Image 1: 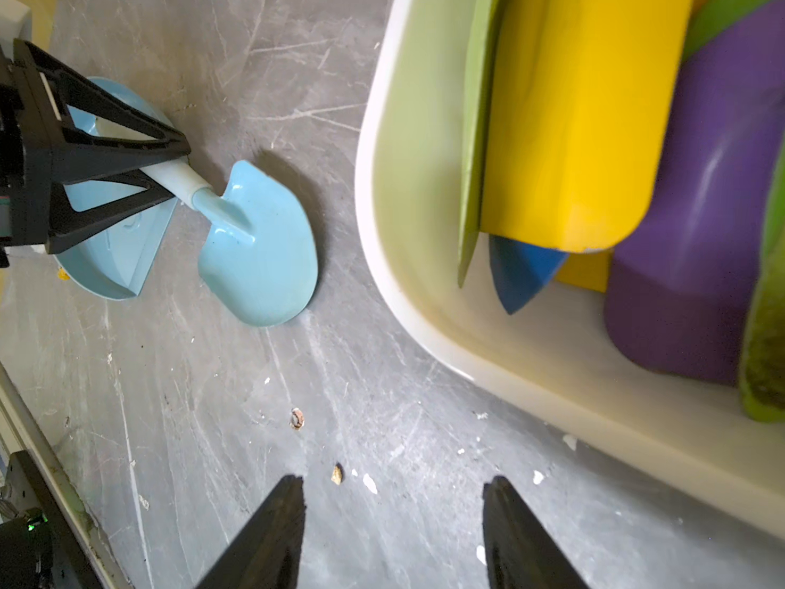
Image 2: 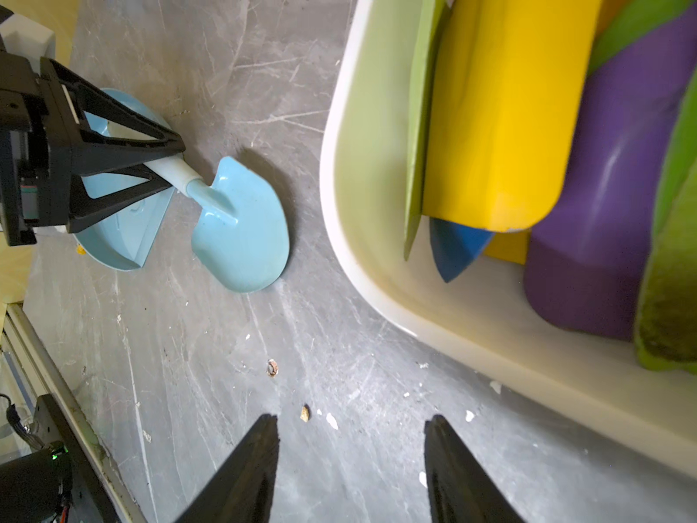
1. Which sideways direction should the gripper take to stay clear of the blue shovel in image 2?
Right
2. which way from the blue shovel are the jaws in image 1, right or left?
Right
